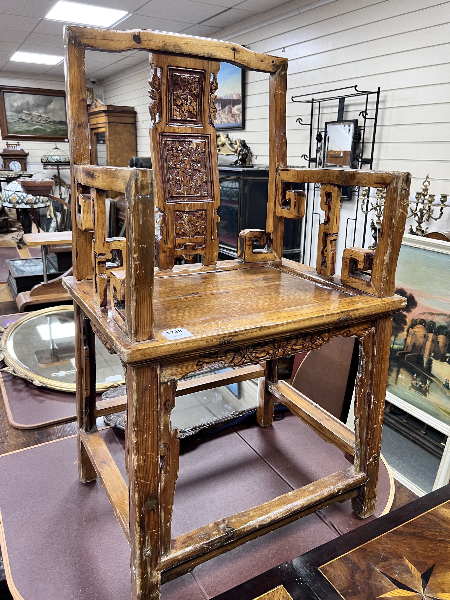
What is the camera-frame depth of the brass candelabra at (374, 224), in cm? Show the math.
Edge pixels: (376, 188), (372, 250)
True size across the line of sight: about 36.8 cm
Apparent size = sqrt((376 - 372)^2 + (250 - 188)^2) = 62 px
Focal length: about 440 px
Distance from the camera = focal length * true size / apparent size = 440 * 36.8 / 62 = 261.2 cm
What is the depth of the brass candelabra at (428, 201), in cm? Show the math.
Edge pixels: (429, 179), (408, 233)
True size across the line of sight: about 31.0 cm
Apparent size = sqrt((429 - 408)^2 + (233 - 179)^2) = 58 px
Distance from the camera = focal length * true size / apparent size = 440 * 31.0 / 58 = 235.2 cm
